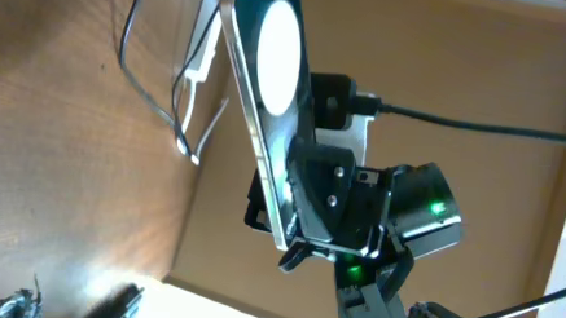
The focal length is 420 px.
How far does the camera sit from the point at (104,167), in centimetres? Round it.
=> 40 cm.
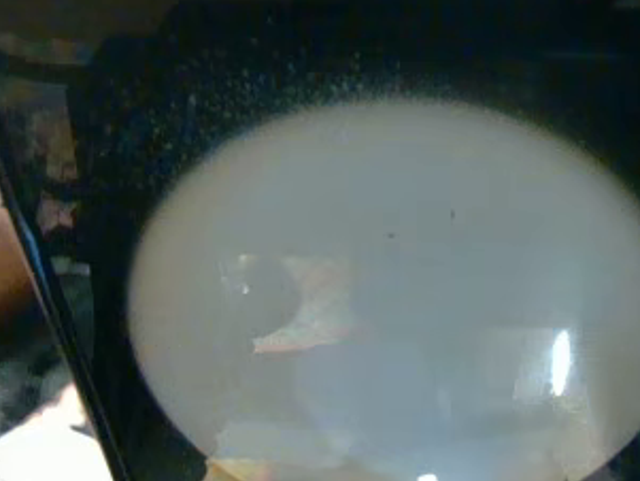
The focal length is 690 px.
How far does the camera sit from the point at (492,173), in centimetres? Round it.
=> 6 cm.
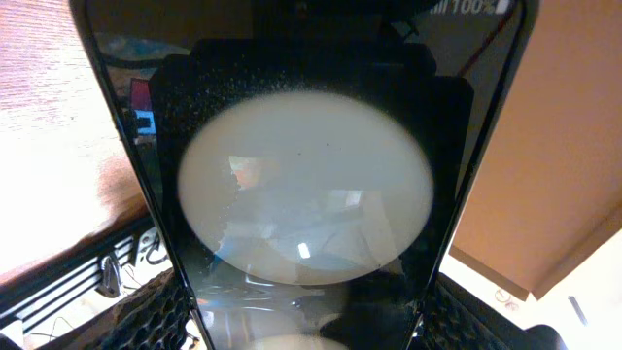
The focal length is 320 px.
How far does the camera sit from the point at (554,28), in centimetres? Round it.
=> 66 cm.
